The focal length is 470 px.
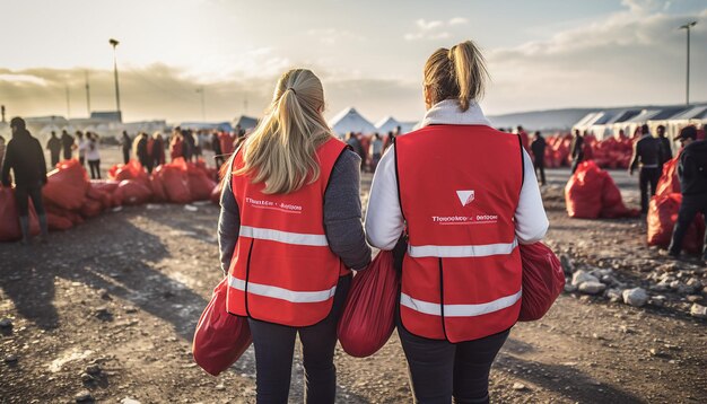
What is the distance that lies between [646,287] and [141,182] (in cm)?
846

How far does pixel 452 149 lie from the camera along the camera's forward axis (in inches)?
60.2

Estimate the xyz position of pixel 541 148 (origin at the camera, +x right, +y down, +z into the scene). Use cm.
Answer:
(502, -143, 1248)

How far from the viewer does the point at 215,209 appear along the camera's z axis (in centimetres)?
912

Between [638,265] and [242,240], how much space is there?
16.5 feet

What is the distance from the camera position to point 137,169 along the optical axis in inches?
372

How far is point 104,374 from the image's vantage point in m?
3.03

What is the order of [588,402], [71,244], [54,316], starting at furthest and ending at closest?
[71,244] > [54,316] > [588,402]

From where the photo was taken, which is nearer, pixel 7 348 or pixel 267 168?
pixel 267 168

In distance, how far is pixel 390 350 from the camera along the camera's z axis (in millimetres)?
3410

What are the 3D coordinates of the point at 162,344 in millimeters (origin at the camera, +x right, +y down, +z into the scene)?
(-1422, 1062, 3471)

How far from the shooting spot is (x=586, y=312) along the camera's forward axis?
4016 mm

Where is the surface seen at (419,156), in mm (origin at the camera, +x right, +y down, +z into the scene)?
(216, -150, 1530)

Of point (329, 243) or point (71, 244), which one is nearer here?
point (329, 243)

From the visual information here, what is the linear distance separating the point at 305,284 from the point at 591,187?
754 cm

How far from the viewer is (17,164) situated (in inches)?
238

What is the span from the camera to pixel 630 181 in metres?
12.8

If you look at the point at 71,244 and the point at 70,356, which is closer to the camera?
the point at 70,356

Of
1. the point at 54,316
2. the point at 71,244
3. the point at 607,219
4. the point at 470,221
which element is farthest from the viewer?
the point at 607,219

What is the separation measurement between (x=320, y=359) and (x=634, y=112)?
38.4 meters

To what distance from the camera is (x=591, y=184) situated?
313 inches

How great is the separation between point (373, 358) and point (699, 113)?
27045 mm

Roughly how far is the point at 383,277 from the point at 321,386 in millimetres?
549
